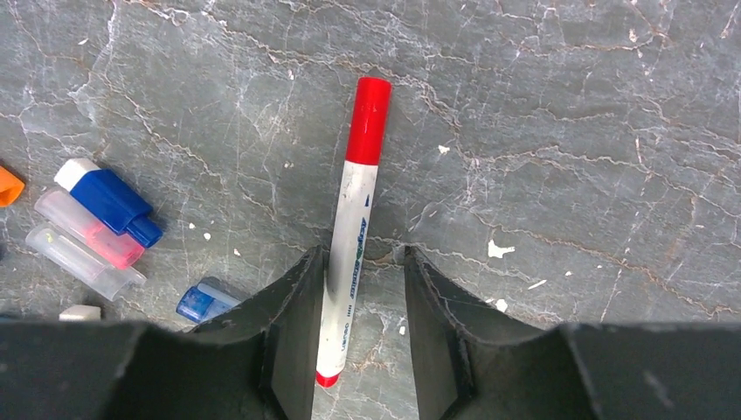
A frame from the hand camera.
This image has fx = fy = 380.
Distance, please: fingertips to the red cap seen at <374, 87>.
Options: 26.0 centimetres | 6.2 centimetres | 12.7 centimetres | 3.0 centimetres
6.2 centimetres

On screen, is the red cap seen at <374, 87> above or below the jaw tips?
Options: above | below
above

